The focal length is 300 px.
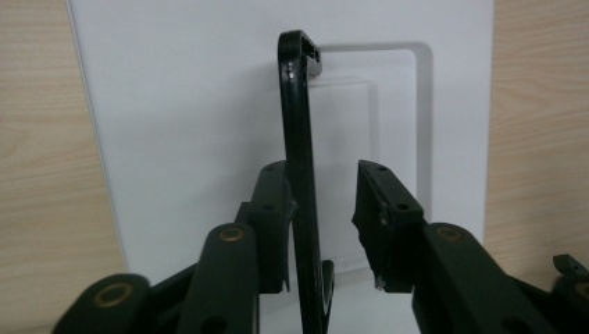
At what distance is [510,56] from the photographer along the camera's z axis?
307mm

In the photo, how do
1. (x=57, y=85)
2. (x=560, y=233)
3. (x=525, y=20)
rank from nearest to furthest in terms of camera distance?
(x=57, y=85), (x=525, y=20), (x=560, y=233)

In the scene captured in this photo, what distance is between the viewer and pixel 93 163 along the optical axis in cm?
23.8

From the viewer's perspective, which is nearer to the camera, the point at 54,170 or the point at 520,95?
the point at 54,170

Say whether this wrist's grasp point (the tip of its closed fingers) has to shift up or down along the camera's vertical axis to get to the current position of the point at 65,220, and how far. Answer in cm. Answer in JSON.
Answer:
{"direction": "down", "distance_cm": 3.6}

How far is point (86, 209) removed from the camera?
244 mm

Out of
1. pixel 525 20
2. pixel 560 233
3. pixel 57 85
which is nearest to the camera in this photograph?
pixel 57 85

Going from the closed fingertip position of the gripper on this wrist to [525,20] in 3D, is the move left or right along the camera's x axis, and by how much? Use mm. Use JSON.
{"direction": "right", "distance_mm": 224}

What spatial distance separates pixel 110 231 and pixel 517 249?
1.462ft

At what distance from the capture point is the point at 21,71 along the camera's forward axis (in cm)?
21.5

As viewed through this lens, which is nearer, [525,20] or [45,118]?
[45,118]

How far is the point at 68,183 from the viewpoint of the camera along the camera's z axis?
23.6 centimetres

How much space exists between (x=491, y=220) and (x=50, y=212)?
43.7 cm

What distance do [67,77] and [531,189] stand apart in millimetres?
474

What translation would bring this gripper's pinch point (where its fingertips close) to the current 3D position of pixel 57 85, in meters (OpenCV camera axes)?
(-0.185, -0.068, 0.108)

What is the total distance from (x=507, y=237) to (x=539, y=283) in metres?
0.093

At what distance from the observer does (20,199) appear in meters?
0.229

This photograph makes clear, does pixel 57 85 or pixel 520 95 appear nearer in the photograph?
pixel 57 85

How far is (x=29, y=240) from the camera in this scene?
0.238 meters

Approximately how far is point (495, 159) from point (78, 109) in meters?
0.401

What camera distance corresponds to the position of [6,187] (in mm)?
225

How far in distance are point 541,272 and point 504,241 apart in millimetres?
82

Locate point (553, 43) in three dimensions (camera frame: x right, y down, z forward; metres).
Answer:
(0.272, -0.130, 0.315)

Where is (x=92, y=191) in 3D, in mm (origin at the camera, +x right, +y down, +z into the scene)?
(-164, 19, 242)

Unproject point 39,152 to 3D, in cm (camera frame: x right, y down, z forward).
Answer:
(-19.3, -1.1, 22.6)

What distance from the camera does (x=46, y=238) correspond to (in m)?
0.241

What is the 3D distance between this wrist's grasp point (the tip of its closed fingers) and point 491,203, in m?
0.316
